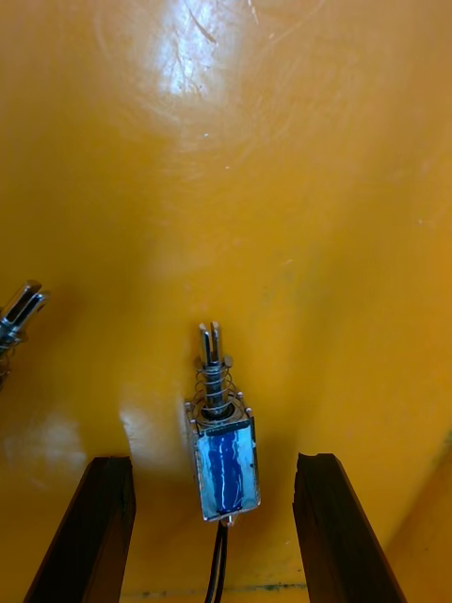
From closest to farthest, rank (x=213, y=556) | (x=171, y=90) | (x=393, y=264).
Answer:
1. (x=171, y=90)
2. (x=393, y=264)
3. (x=213, y=556)

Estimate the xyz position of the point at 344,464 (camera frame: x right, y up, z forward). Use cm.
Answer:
(4.3, -5.8, 12.4)

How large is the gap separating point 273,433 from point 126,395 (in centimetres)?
4.7

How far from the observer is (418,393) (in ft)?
0.390

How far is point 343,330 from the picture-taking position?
0.103 metres

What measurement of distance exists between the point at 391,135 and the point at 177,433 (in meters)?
0.093

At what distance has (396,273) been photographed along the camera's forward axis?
0.100m

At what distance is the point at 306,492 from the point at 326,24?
0.103 m

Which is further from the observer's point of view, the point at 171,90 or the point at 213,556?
the point at 213,556

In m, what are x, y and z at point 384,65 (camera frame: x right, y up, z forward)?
(0.035, 0.048, 0.077)

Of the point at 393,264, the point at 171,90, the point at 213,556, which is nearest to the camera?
the point at 171,90

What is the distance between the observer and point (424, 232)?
96mm

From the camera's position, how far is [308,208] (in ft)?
0.285

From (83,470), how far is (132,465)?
1.3 centimetres

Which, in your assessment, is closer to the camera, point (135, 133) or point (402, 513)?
point (135, 133)

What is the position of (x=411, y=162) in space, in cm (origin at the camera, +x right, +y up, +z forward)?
(4.6, 3.1, 8.8)

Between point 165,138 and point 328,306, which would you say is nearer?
point 165,138

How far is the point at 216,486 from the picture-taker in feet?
0.315

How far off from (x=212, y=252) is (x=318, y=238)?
27 millimetres

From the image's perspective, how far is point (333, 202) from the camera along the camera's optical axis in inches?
3.45

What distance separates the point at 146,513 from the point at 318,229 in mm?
98

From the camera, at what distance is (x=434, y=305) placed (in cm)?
10.7

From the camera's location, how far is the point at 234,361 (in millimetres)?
99
